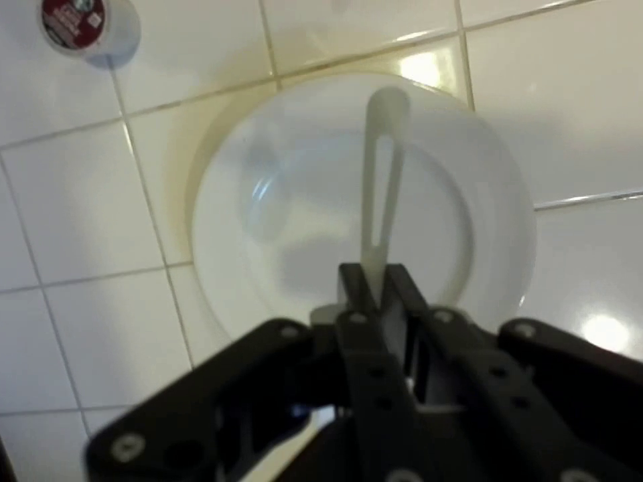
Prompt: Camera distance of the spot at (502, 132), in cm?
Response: It's 30.1 centimetres away.

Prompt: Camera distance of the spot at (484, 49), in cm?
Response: It's 29.2 centimetres away.

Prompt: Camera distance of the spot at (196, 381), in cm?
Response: It's 10.0 centimetres away.

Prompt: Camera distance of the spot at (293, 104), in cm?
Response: It's 30.0 centimetres away.

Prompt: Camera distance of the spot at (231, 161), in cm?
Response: It's 31.2 centimetres away.

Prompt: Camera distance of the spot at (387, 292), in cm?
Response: It's 16.4 centimetres away.

